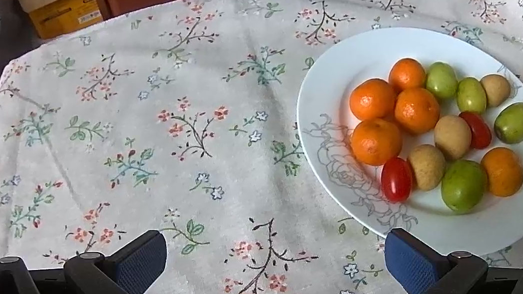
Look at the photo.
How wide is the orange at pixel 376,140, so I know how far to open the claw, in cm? Approximately 3.4cm.
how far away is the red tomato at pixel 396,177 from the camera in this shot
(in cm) Approximately 21.7cm.
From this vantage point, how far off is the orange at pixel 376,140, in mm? Approximately 229mm.
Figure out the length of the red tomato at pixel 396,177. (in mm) Approximately 28mm.
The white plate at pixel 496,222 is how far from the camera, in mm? Approximately 210mm.
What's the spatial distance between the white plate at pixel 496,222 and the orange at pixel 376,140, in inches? Approximately 3.9in.
